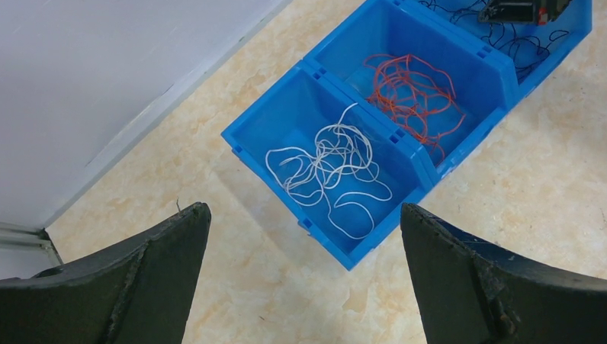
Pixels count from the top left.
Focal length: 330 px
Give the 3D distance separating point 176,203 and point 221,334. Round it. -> Roughly 0.22 meters.
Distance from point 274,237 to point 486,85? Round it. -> Best guess: 0.36 meters.
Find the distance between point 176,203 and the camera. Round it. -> 0.55 meters.
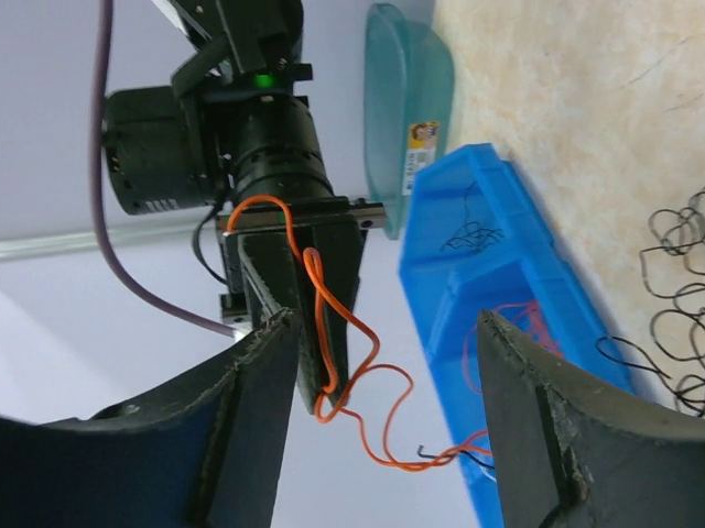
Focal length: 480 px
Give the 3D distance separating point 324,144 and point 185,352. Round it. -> Roughly 0.48 meters.
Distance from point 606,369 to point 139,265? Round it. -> Best guess: 0.92 meters.
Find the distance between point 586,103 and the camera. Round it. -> 0.40 meters.
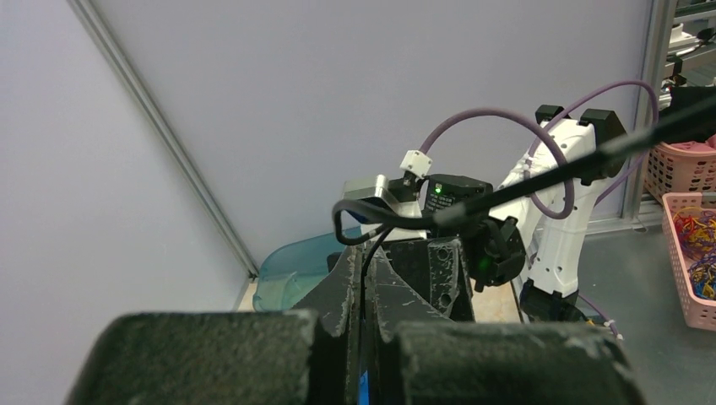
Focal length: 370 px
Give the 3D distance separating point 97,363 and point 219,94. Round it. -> Roughly 0.88 meters.
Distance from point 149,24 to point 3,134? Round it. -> Best guess: 0.34 meters.
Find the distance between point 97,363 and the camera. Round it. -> 0.03 meters.
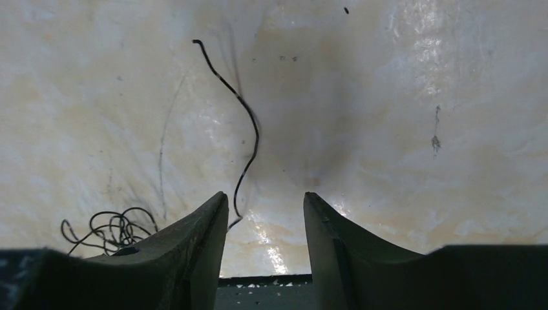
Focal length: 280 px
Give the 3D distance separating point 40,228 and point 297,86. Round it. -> Roughly 0.25 meters.
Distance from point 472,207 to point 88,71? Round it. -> Best guess: 0.21 meters.
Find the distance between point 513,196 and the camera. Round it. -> 0.13 meters.
